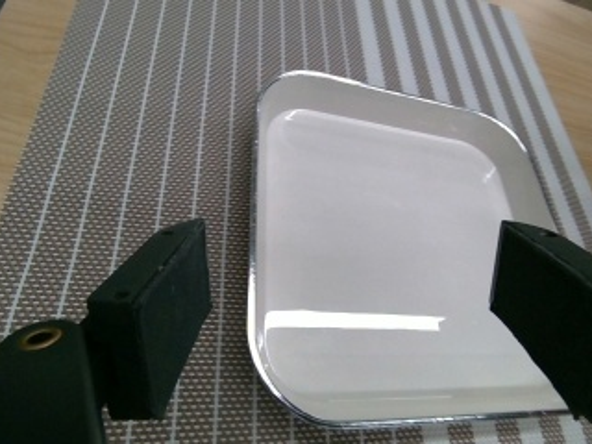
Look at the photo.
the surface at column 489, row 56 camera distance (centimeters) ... 28
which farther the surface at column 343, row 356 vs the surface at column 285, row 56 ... surface at column 285, row 56
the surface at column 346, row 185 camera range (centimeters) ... 19
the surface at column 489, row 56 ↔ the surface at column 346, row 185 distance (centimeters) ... 18
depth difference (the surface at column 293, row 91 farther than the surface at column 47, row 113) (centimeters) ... 3
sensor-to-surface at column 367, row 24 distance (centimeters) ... 25
